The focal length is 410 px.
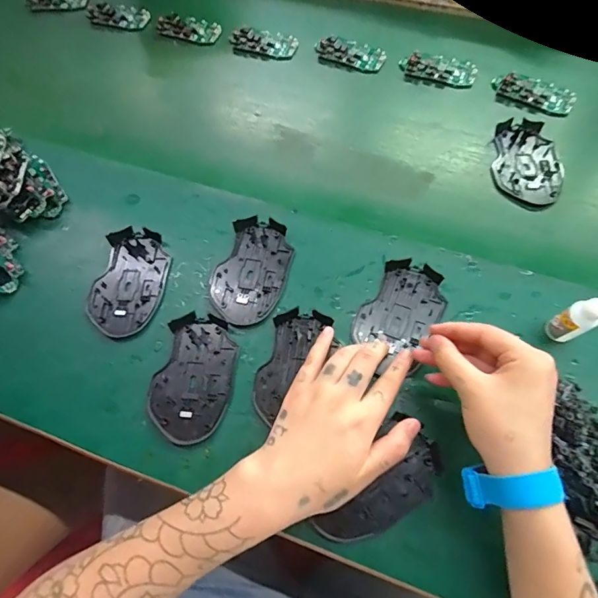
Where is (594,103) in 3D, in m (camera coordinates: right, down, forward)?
(0.371, -0.246, 0.512)

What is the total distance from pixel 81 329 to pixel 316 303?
0.772ft

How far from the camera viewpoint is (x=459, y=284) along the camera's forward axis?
408mm

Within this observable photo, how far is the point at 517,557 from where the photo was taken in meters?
0.284

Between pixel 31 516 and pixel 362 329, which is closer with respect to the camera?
pixel 362 329

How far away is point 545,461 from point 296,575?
0.292 meters

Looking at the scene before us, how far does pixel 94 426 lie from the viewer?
36.8cm

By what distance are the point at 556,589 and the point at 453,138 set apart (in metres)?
0.451

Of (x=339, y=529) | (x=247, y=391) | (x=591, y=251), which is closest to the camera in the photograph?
(x=339, y=529)

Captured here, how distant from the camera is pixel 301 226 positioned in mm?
443

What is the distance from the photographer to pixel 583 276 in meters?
0.400

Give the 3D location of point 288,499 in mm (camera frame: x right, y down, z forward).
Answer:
(-7, 141, 287)

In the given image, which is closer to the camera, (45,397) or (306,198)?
(45,397)

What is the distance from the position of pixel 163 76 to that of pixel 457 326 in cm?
57.1

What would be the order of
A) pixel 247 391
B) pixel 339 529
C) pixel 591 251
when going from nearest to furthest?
1. pixel 339 529
2. pixel 247 391
3. pixel 591 251

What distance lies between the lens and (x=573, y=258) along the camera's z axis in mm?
412

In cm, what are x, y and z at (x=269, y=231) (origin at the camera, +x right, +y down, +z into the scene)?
(-3.1, -7.2, 43.5)

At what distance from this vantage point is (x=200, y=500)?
0.302 metres

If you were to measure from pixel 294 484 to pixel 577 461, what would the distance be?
23.6 cm

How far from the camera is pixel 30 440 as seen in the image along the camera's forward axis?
804 mm

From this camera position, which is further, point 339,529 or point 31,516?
point 31,516

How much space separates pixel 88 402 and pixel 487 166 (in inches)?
19.43

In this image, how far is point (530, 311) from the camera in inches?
15.39
